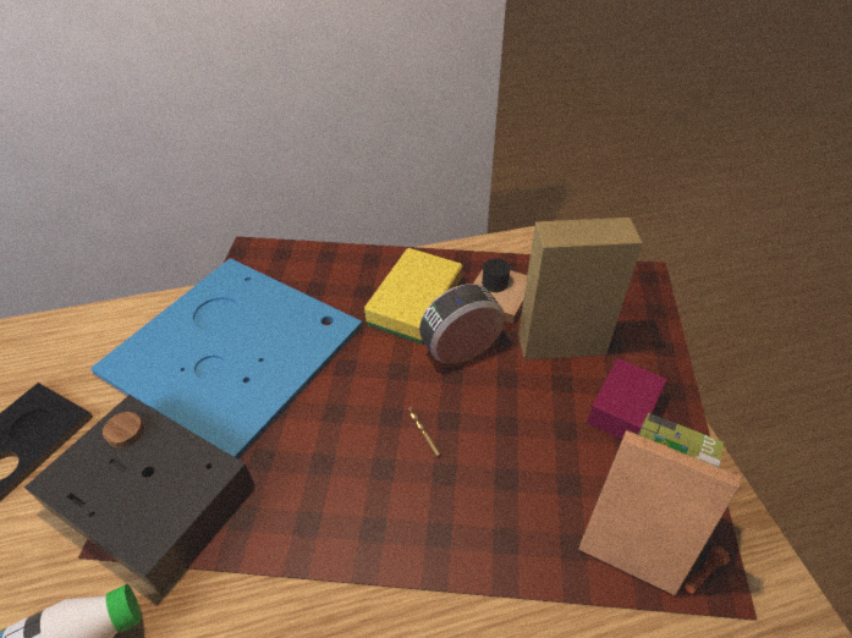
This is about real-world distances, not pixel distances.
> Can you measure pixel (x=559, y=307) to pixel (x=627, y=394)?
104 millimetres
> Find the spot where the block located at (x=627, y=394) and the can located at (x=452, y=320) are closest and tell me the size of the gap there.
115 millimetres
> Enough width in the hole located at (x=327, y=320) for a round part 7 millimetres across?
yes
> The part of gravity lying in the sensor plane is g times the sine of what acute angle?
42°
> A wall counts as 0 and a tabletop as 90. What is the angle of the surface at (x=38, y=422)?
90°
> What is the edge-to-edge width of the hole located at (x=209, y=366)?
31 millimetres
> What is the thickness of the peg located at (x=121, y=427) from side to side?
31 millimetres
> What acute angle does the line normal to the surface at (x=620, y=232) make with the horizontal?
90°
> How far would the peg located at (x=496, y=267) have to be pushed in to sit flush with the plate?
25 millimetres
